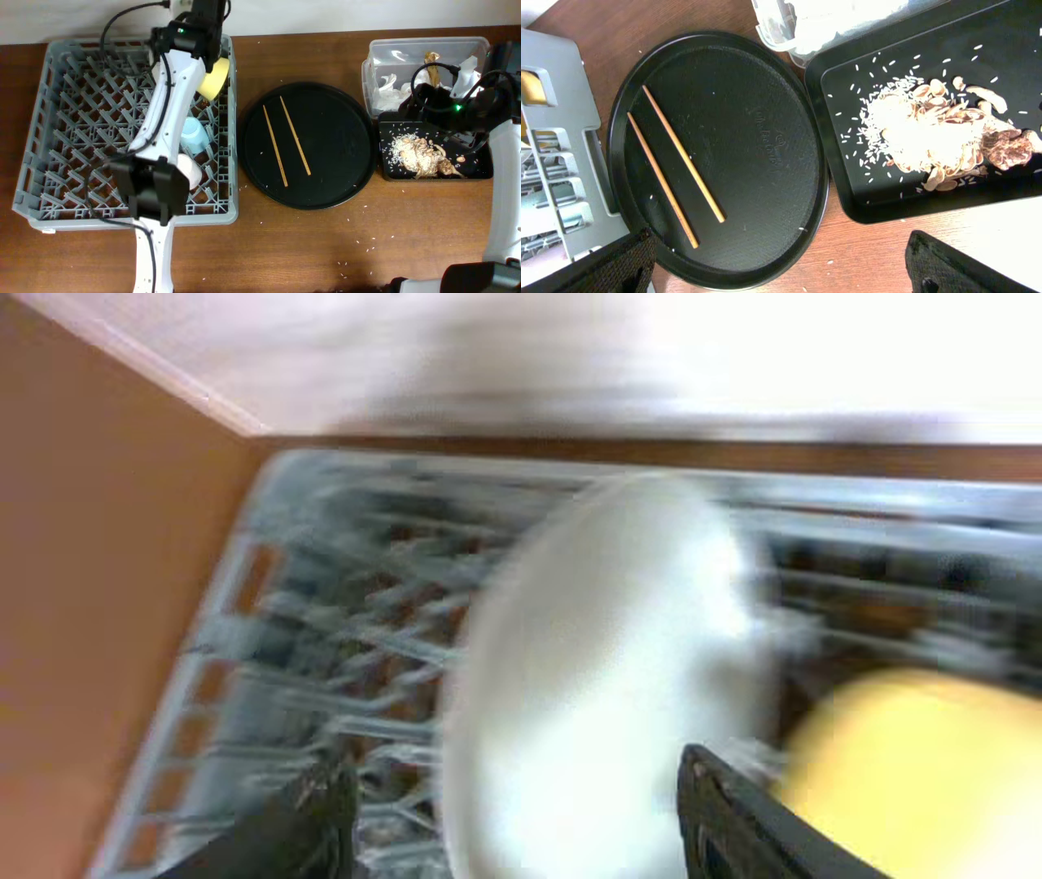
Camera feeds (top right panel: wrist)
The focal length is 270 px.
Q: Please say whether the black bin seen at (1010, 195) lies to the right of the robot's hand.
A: Yep
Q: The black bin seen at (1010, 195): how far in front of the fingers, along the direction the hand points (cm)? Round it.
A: About 13 centimeters
